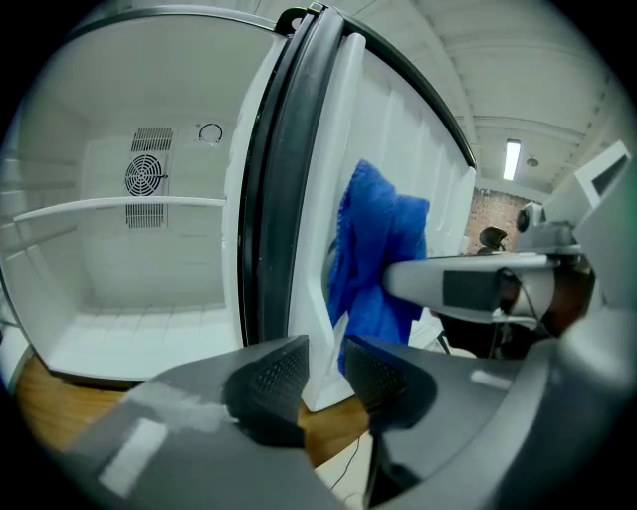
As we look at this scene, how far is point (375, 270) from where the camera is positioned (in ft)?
0.33

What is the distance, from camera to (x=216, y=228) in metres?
0.27

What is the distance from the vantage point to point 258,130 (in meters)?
0.07

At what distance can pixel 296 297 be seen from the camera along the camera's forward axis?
0.12 meters

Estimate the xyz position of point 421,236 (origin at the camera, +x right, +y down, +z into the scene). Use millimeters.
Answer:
(59, -14, 82)

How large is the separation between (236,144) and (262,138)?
1.90 inches

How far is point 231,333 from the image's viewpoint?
0.21 metres

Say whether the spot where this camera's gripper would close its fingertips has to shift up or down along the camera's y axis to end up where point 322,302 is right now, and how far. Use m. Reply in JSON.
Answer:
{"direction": "up", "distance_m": 0.024}

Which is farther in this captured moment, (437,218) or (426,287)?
(437,218)

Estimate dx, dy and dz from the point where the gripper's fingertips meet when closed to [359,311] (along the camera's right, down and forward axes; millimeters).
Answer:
(17, -16, -7)

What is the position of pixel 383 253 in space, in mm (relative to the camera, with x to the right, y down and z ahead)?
(38, -4, 93)

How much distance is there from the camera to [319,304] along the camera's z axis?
0.10m

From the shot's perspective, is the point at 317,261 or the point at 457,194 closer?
the point at 317,261

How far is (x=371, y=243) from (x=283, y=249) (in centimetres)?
5.9

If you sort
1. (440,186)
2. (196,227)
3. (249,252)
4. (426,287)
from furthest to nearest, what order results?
(196,227) → (440,186) → (249,252) → (426,287)

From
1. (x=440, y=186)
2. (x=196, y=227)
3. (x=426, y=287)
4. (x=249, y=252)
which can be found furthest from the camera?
(x=196, y=227)

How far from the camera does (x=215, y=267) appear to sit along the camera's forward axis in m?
0.29

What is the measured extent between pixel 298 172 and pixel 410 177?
13.8 cm

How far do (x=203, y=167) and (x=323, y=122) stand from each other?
286 mm

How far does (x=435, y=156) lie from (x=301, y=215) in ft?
0.71

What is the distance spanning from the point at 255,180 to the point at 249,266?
0.190ft

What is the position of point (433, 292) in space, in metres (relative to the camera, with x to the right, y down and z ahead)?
(0.061, 0.019, 0.073)

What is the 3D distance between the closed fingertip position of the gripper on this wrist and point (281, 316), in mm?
46

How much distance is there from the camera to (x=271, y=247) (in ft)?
0.32

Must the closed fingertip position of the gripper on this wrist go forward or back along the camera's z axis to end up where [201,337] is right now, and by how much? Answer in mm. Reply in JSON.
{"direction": "forward", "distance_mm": 76}

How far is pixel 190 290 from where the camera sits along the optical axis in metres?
0.27

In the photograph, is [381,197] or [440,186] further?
[440,186]
